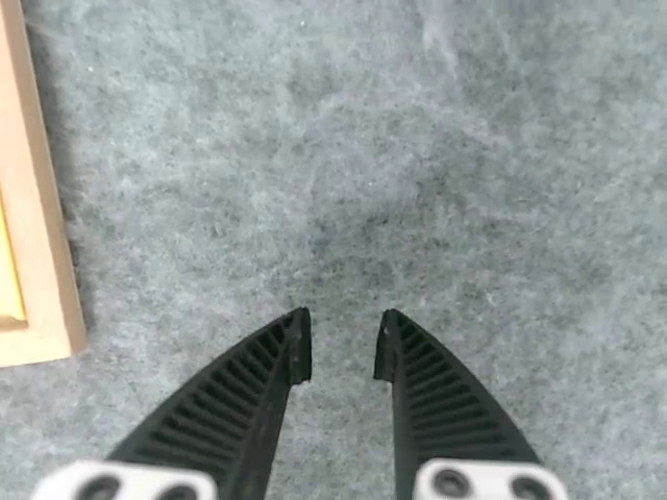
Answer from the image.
1. Quick check: how far is pixel (367, 170) from pixel (144, 310) (cm)? Number only.
7.6
2. Work out how far pixel (521, 305) is from the camera's viewpoint. (Unit: cm) Number only.
14.2
3. What distance separates pixel (305, 218) from the camera (cm)? Number only.
13.5
4. Check whether the distance from the camera to pixel (367, 170) exceeds 6 centimeters.
yes
5. So how far away from us is pixel (144, 310) in this picture (cm)? Number only.
13.6
